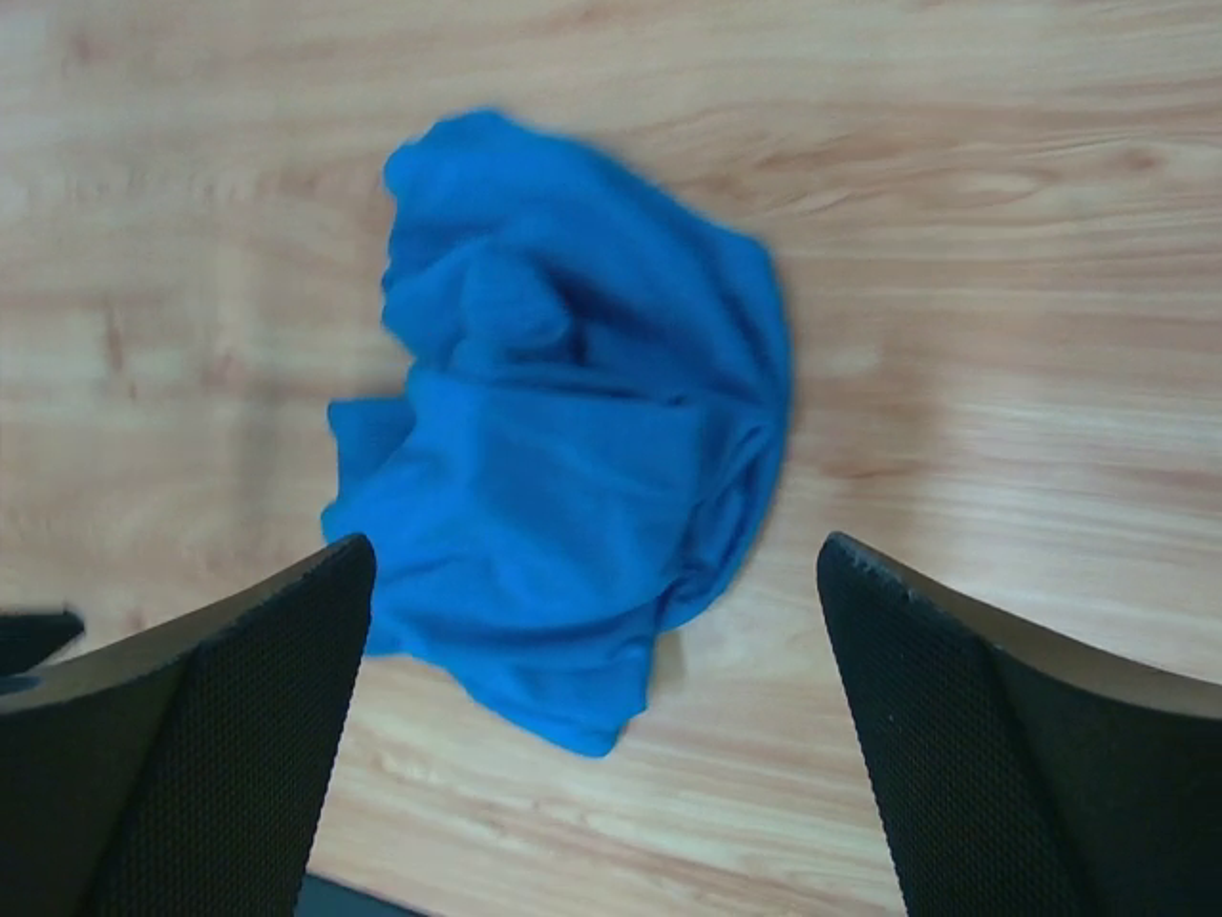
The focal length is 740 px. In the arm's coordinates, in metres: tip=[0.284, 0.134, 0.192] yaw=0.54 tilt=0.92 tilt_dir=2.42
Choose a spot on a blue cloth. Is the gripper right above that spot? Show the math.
Blue cloth: at (558, 495)
Spot straight below the gripper: (751, 504)
Gap right in the picture ≈ -0.057 m
Gap up in the picture ≈ 0.006 m
Picture right, in the arm's axes = (cos(yaw), sin(yaw)) = (cos(0.54), sin(0.54)) = (0.858, 0.514)
Picture up, in the arm's axes = (-sin(yaw), cos(yaw)) = (-0.514, 0.858)
Move = gap right * picture right + gap up * picture up = -0.057 * (0.858, 0.514) + 0.006 * (-0.514, 0.858) = (-0.052, -0.024) m
Goal = tip + move = (0.284, 0.134) + (-0.052, -0.024) = (0.232, 0.110) m
Length of the move = sqrt((-0.052)^2 + (-0.024)^2) = 0.057 m
Lined up (within 0.02 m)? 0.057 >= 0.02, so no
